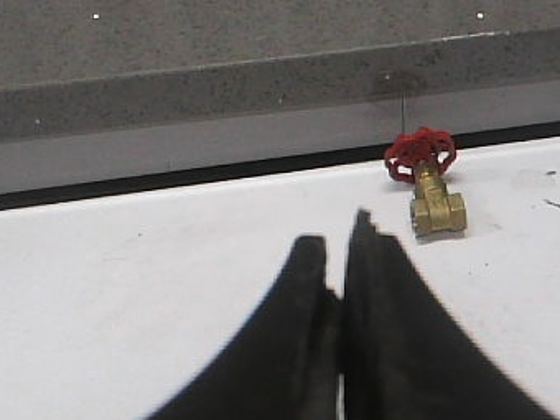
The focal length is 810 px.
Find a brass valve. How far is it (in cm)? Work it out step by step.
Position in the image: (438, 211)
Endpoints: (415, 198), (462, 198)
Apparent span = 462 − 415 = 47 px
Real span ≈ 3.0 cm
Depth = focal length × real span ÷ apparent span = 810 × 3.0 ÷ 47 = 51.7 cm
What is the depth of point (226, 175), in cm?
60.9
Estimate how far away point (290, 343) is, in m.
0.089
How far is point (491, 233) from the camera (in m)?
0.531
